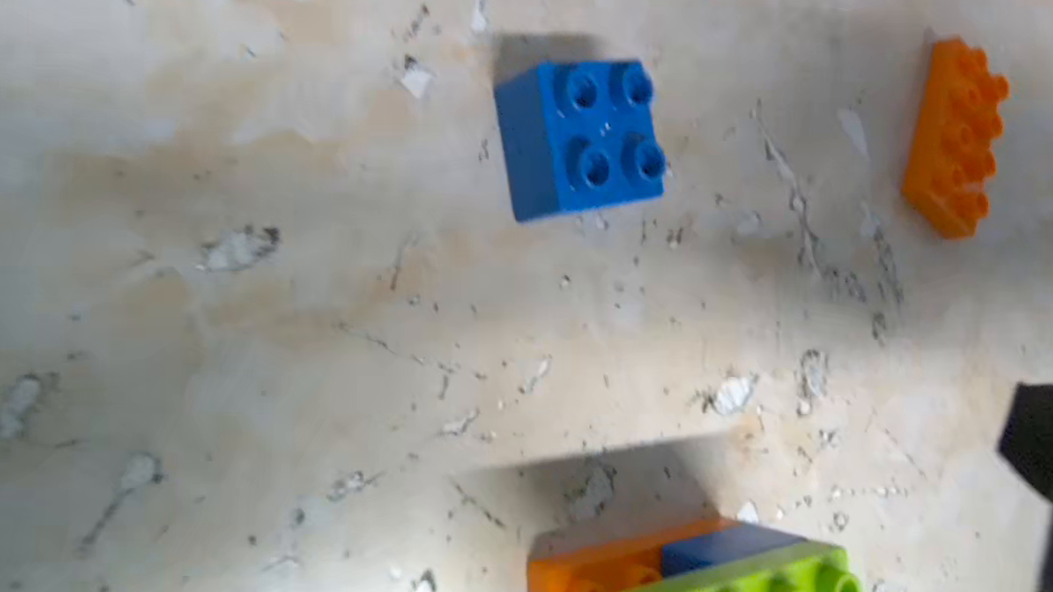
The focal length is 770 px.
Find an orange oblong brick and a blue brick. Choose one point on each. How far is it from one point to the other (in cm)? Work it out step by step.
Orange oblong brick: at (957, 125), depth ≈ 27.4 cm
Blue brick: at (587, 158), depth ≈ 17.5 cm
Gap across the image ≈ 14.3 cm
Depth gap = 27.4 − 17.5 = 9.9 cm
Total distance = √(gap across the image² + depth gap²) = √(14.3² + 9.9²) = 17.4 cm
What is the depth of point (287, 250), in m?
0.16
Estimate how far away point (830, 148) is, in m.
0.26
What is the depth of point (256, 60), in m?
0.16
